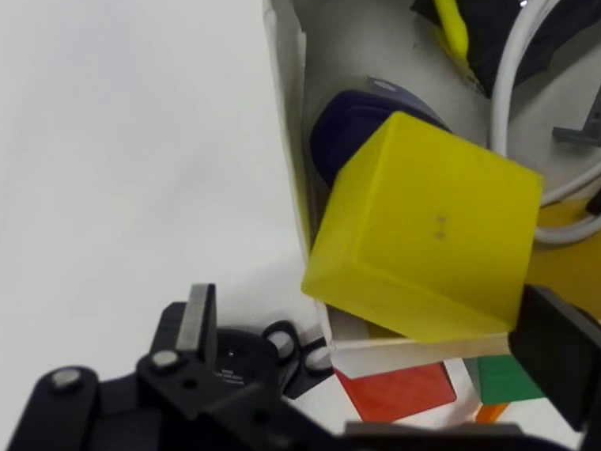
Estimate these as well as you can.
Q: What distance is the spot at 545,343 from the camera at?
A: It's roughly 0.144 meters from the lens.
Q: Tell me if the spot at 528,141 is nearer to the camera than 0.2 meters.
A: no
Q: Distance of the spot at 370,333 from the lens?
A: It's 0.206 meters away.
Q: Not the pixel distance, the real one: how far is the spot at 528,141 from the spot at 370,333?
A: They're about 0.131 meters apart.
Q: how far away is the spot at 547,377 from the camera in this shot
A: Looks like 0.143 meters.
